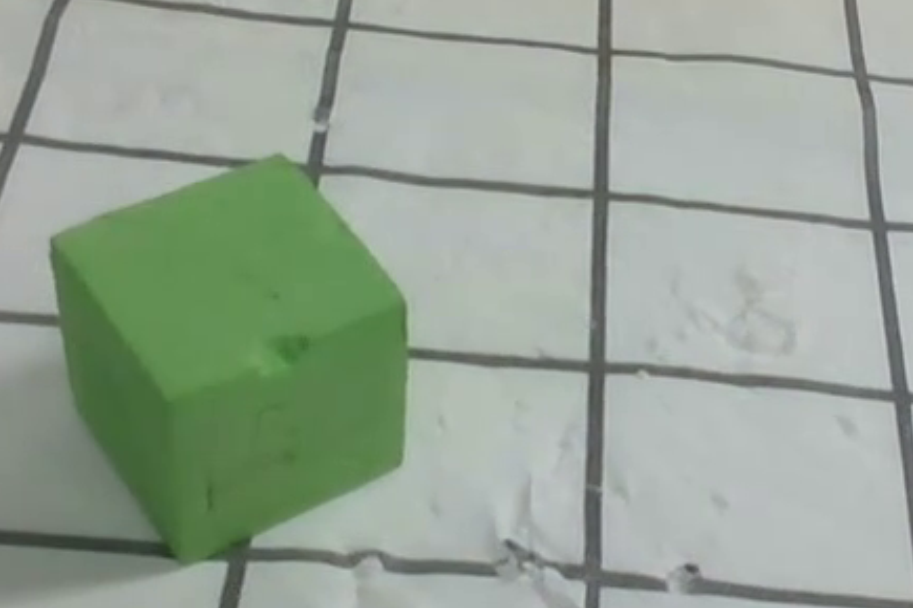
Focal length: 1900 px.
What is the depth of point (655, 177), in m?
0.324
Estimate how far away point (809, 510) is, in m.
0.275
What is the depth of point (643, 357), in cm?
29.3
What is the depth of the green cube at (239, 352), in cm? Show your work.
True span ≈ 4.6 cm
Edge pixels: (165, 195), (312, 506)
Span in the image = √((312 − 165)² + (506 − 195)²) = 344 px
Distance from the camera = focal length × true span / span in the image = 1900 × 4.6 / 344 = 25.4 cm
